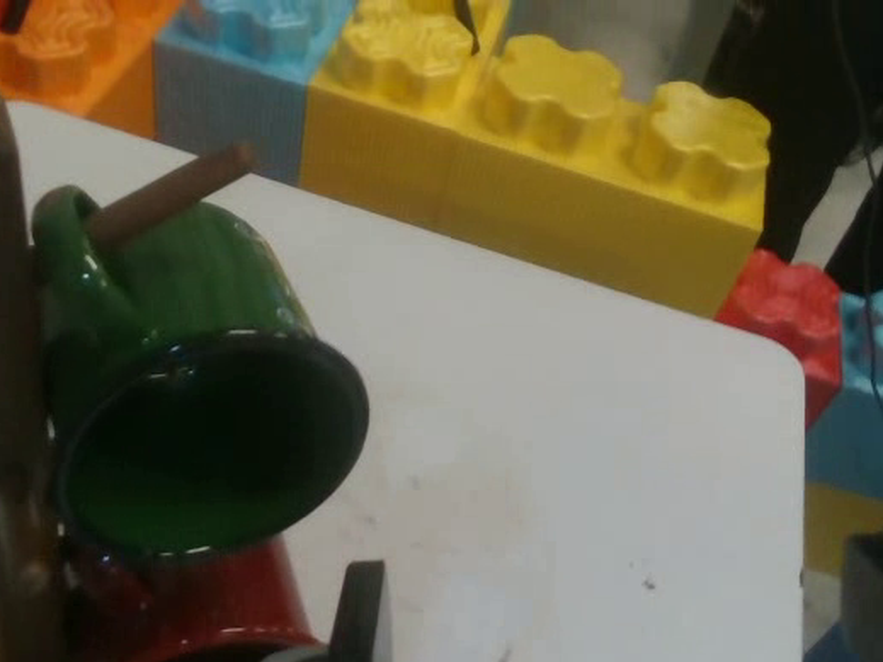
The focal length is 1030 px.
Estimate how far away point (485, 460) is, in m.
0.60
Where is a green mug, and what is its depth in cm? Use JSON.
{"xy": [210, 421], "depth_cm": 34.4}
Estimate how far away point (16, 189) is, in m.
0.24
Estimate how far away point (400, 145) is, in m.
1.03
